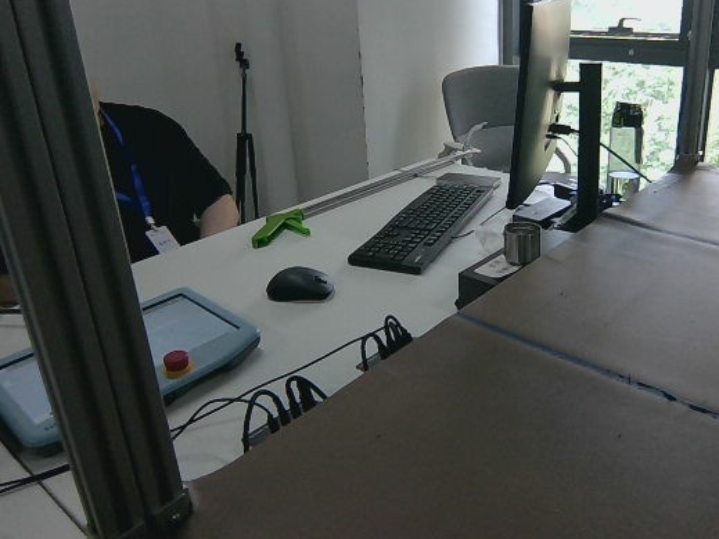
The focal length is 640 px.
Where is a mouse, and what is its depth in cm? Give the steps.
Pixel: (297, 283)
Edge pixels: (268, 284), (333, 284)
Apparent span = 333 - 268 = 65 px
Real span ~ 10.4 cm
Depth = focal length * real span / apparent span = 640 * 10.4 / 65 = 102.4 cm
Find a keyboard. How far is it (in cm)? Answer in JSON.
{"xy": [417, 234], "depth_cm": 123.6}
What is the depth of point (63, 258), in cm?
39.2
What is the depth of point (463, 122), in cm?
242.8
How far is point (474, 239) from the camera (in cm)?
124.8
